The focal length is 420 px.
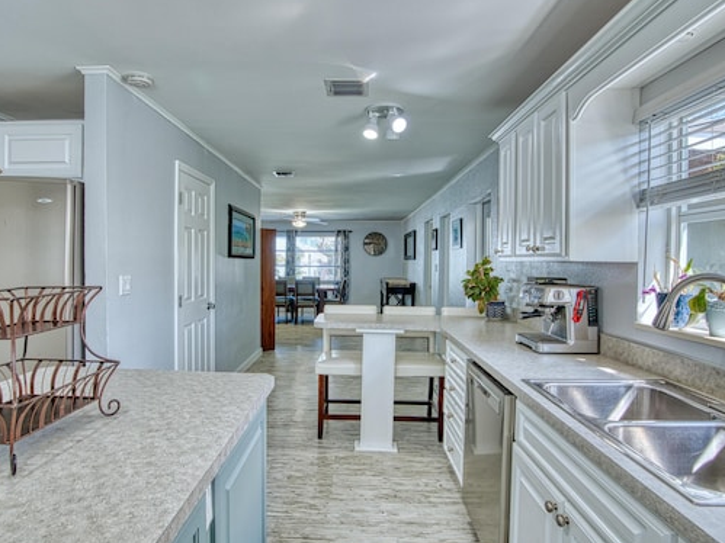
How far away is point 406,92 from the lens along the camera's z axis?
240 centimetres

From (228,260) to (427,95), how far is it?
272cm

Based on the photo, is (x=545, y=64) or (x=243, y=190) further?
(x=243, y=190)

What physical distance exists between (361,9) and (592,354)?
1.80 metres

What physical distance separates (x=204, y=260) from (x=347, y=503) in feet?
7.49

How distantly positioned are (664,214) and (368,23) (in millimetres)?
1425

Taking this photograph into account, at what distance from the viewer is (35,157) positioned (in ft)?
6.95

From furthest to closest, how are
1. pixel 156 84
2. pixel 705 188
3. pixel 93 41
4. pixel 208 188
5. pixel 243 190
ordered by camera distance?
pixel 243 190
pixel 208 188
pixel 156 84
pixel 93 41
pixel 705 188

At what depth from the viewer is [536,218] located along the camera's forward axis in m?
2.17

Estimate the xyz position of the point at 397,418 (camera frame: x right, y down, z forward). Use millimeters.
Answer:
(243, 1060, 3036)

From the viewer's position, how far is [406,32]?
5.79ft

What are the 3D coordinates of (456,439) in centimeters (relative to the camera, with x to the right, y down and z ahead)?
(53, 95, 241)

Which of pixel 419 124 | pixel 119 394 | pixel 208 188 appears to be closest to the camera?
pixel 119 394

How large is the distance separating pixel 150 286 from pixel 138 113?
1.05m

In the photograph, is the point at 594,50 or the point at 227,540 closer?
the point at 227,540

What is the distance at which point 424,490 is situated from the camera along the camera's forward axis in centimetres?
238

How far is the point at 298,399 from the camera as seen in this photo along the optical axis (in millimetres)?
3811

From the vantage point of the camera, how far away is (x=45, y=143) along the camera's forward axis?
6.92 feet

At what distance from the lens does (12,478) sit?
0.75 metres

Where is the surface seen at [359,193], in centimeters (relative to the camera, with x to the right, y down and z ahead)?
(-6, -114, 609)

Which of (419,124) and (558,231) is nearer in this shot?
(558,231)

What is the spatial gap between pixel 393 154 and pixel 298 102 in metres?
1.49

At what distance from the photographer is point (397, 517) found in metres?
2.13
